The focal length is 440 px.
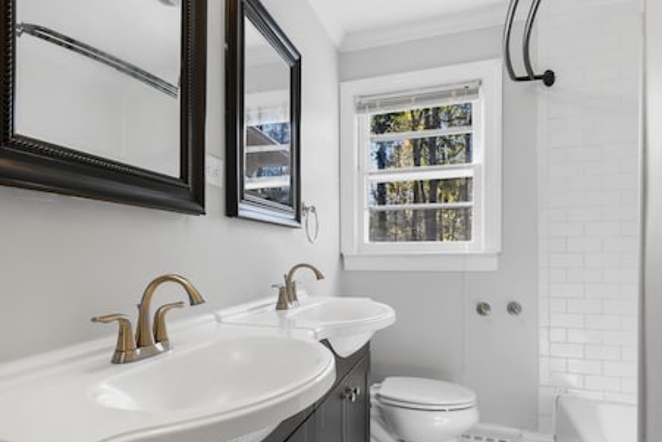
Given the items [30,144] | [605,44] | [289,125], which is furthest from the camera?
[605,44]

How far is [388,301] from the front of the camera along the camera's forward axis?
9.15 ft

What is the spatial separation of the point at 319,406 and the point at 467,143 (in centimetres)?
196

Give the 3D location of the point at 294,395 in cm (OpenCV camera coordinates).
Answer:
(-6, 27, 66)

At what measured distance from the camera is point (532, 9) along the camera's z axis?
2.15 meters

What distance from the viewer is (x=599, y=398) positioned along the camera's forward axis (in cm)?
247

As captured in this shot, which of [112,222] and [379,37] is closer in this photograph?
[112,222]

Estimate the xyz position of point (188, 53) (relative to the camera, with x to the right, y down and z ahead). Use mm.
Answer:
(-414, -480, 1262)

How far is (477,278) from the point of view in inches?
104

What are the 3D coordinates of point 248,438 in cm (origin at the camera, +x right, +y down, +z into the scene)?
(-13, 34, 67)

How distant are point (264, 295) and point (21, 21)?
123cm

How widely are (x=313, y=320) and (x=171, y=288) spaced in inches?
21.3

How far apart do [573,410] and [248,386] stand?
1978mm

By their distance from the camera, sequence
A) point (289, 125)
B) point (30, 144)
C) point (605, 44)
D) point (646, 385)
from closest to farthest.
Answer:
point (30, 144), point (646, 385), point (289, 125), point (605, 44)

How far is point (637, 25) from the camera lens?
252 centimetres

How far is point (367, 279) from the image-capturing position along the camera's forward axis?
2.83 metres

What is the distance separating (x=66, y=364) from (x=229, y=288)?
71 centimetres

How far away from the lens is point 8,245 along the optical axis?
2.44ft

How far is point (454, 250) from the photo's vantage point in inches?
107

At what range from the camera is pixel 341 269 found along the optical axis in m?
2.87

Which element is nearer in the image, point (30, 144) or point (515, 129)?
point (30, 144)

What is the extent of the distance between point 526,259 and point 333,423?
1.63m
